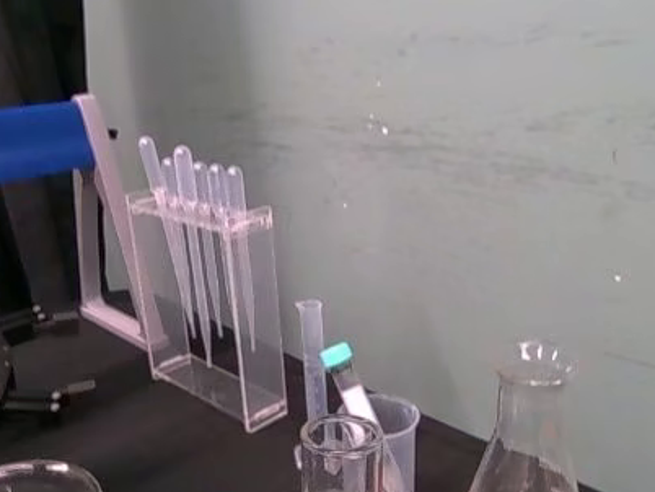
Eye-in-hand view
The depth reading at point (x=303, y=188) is 1.016 m.
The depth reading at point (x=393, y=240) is 0.900 m.
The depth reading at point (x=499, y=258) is 0.780 m.
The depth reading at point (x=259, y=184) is 1.101 m.
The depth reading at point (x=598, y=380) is 0.717 m.
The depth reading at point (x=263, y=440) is 0.528 m.
